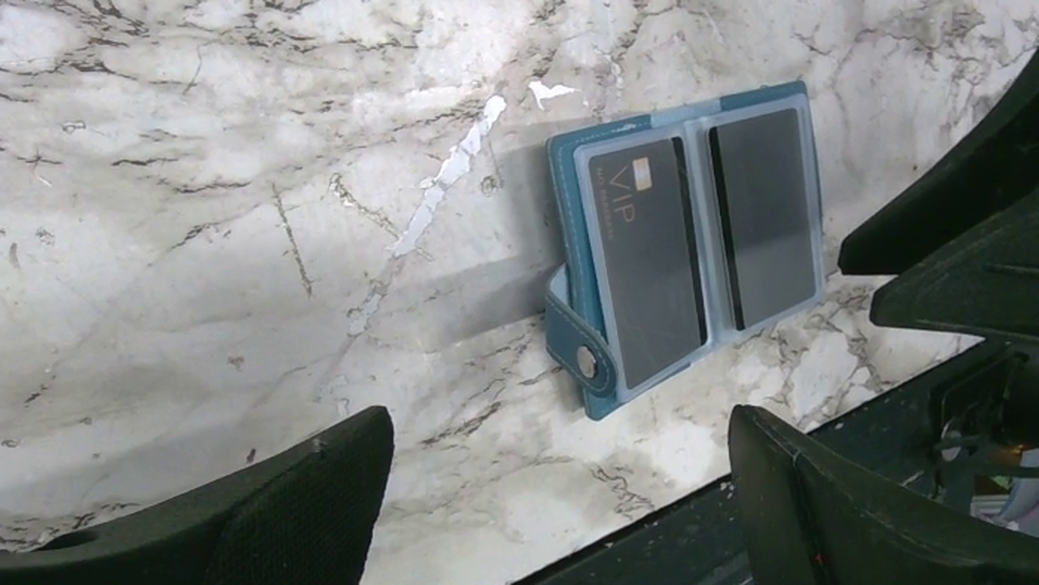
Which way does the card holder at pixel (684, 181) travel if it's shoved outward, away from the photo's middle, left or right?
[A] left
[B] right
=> B
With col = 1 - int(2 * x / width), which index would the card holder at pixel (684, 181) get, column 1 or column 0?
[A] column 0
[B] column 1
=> A
